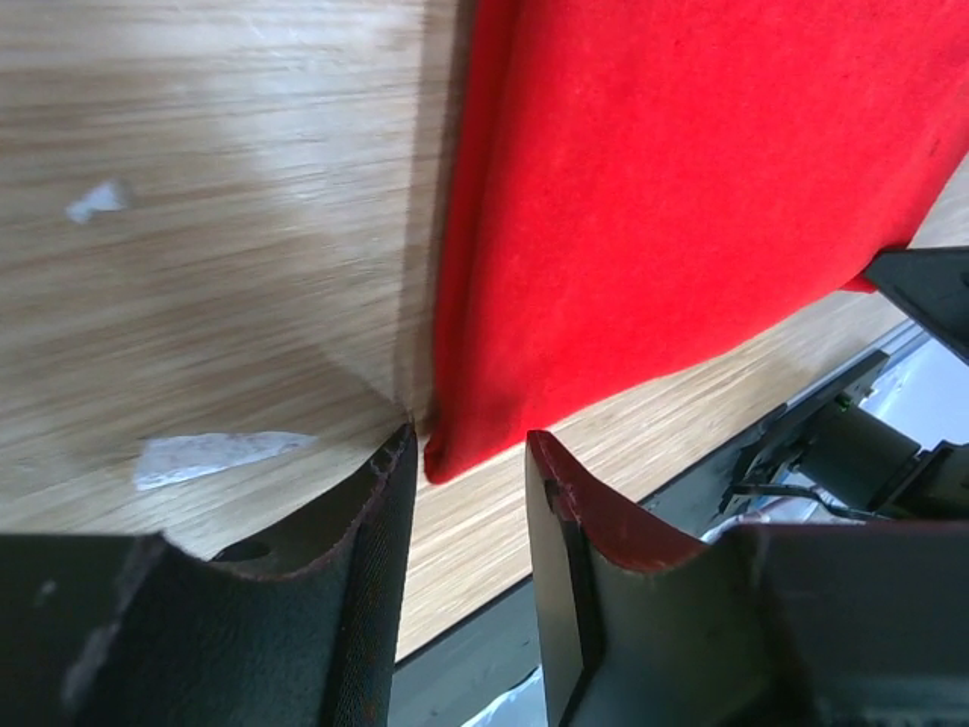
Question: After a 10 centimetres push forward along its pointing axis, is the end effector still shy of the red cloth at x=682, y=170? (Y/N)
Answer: N

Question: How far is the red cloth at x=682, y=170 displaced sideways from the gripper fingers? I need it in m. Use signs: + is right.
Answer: +0.053

